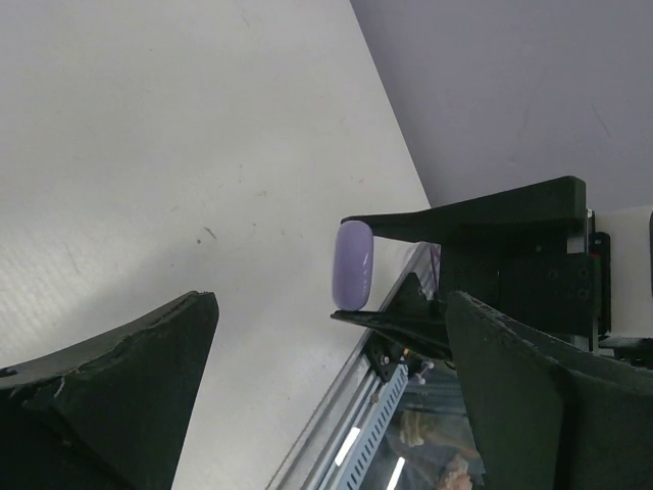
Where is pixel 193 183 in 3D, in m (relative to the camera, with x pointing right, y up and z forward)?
(-0.125, 0.062, 0.374)

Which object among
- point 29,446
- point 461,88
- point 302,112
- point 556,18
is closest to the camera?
point 29,446

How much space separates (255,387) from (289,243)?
0.16 m

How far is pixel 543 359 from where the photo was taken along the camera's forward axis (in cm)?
8.2

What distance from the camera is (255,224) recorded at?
0.43 m

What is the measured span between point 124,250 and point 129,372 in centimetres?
25.5

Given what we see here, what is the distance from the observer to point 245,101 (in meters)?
0.44

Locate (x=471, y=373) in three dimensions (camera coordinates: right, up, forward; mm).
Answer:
(43, -37, 119)

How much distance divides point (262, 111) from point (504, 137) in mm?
465

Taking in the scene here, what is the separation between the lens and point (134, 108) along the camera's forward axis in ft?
1.11

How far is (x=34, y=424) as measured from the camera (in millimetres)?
61

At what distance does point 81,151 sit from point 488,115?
2.109 feet

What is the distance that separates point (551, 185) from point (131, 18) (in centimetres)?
36.7

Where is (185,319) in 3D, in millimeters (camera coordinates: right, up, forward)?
(-43, -21, 121)

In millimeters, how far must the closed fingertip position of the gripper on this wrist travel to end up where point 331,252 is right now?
373

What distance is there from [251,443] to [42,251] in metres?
0.25

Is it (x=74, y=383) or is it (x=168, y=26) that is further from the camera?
(x=168, y=26)

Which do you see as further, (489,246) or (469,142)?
(469,142)

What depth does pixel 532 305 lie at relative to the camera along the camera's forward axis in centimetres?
20.5

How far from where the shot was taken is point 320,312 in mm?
488

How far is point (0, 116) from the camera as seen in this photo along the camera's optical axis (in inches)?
10.40

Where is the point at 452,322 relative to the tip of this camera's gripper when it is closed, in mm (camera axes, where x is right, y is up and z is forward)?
(43, -7, -11)

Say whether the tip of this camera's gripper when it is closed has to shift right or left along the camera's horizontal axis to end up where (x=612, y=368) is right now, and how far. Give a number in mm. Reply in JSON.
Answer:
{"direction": "right", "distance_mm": 56}

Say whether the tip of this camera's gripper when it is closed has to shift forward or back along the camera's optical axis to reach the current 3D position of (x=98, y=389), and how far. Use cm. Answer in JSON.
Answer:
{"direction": "back", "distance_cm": 7.2}

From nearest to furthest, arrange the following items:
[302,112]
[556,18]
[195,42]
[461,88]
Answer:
[195,42]
[302,112]
[556,18]
[461,88]

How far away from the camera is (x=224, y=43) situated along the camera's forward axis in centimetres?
43.3

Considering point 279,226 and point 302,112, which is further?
point 302,112
